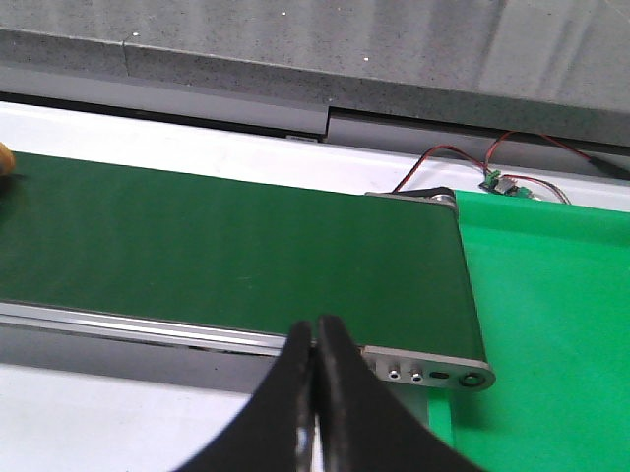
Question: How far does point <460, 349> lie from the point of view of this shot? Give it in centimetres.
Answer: 29.7 cm

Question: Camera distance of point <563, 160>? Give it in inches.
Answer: 22.7 in

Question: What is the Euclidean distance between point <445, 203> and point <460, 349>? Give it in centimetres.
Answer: 14.5 cm

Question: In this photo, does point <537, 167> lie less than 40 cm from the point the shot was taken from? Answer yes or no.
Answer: No

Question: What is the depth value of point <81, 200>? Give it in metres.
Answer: 0.369 m

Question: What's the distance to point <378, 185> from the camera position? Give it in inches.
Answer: 20.9 in

